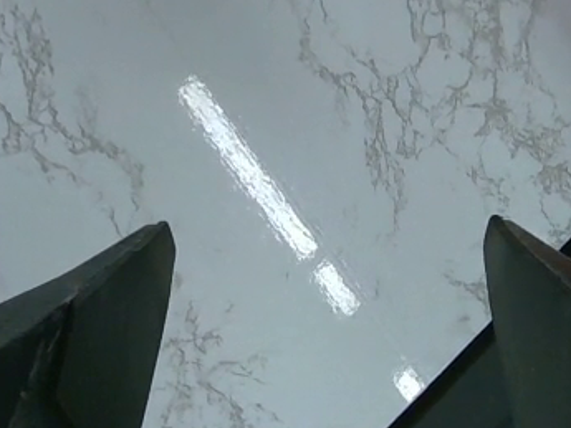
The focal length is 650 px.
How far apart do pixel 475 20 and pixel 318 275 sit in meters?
0.19

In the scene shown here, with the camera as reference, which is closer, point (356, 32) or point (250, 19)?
point (250, 19)

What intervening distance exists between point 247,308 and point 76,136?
0.433 ft

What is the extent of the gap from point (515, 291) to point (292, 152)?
0.840 feet

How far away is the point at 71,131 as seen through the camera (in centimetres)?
32.8

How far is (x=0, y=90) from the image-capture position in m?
0.31

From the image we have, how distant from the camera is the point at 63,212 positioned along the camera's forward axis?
333 mm

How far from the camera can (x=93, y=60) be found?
32.7 centimetres

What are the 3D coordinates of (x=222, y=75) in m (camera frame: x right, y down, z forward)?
(-0.034, -0.076, 0.351)

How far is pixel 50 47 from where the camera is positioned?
1.046 ft

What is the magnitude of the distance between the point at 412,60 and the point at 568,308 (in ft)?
1.05

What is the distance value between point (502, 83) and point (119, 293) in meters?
0.37

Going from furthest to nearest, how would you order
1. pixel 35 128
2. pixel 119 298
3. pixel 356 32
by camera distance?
pixel 356 32
pixel 35 128
pixel 119 298

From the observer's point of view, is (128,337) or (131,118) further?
(131,118)

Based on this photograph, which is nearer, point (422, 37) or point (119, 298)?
point (119, 298)

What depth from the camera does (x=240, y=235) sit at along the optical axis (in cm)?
36.8

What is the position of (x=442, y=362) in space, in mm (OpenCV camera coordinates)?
(104, 98, 432)

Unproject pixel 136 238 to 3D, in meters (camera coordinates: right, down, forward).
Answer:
(-0.030, 0.005, 0.134)

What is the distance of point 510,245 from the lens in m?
0.13

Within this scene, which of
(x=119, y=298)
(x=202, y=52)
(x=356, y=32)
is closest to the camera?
(x=119, y=298)

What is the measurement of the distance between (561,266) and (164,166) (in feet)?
0.86

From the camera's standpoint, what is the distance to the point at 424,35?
1.293 feet

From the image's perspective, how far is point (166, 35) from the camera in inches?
13.29
